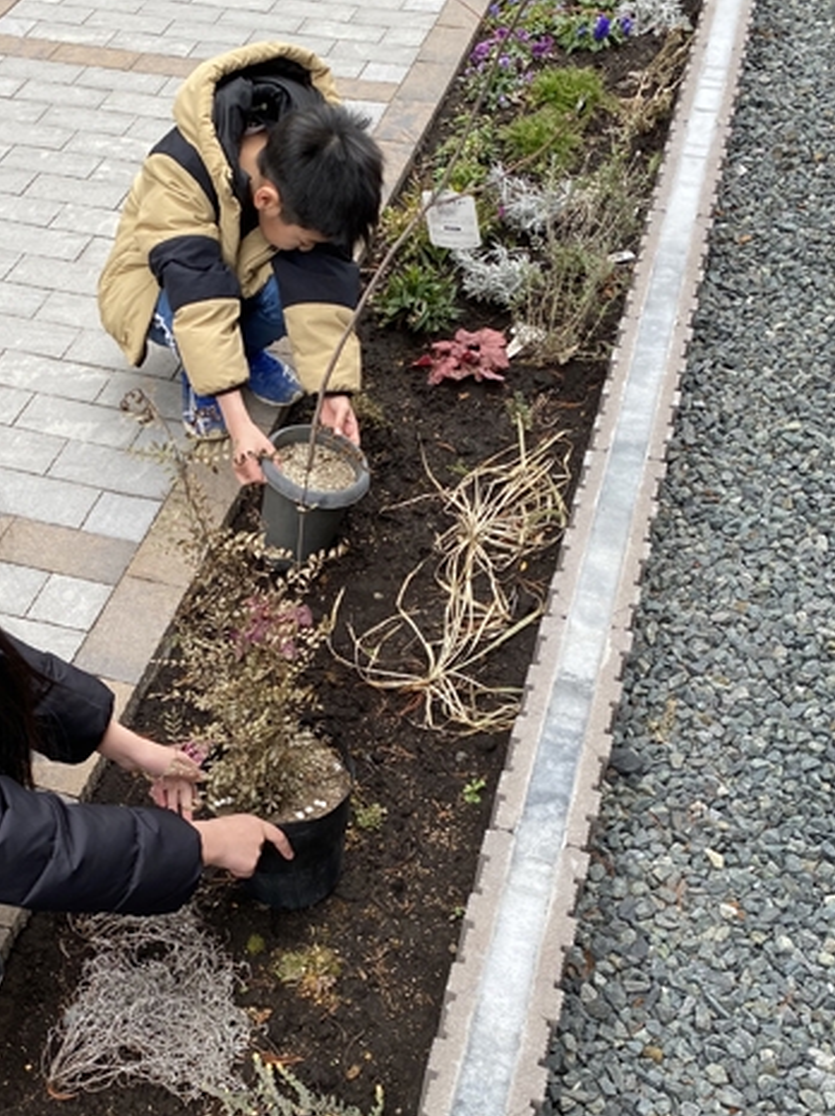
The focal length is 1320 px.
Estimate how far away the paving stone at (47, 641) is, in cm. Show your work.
Opposite edges: (0, 616), (85, 638)
True size ≈ 22.7 cm
Size in pixels = sqrt((85 - 0)^2 + (638 - 616)^2) = 88 px
Depth = focal length * true size / size in pixels = 1320 * 22.7 / 88 = 340.5 cm
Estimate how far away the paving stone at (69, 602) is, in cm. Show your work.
Opposite edges: (27, 615), (112, 588)
True size ≈ 23.2 cm
Size in pixels = sqrt((112 - 27)^2 + (615 - 588)^2) = 89 px
Depth = focal length * true size / size in pixels = 1320 * 23.2 / 89 = 344.1 cm
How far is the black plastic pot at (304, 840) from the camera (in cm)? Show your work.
Opposite edges: (348, 796), (278, 910)
True size ≈ 26.7 cm
Size in pixels = sqrt((348 - 278)^2 + (910 - 796)^2) = 134 px
Depth = focal length * true size / size in pixels = 1320 * 26.7 / 134 = 263.0 cm
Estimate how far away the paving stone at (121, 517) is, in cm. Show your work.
Opposite edges: (91, 510), (151, 523)
True size ≈ 17.2 cm
Size in pixels = sqrt((151 - 91)^2 + (523 - 510)^2) = 61 px
Depth = focal length * true size / size in pixels = 1320 * 17.2 / 61 = 372.2 cm
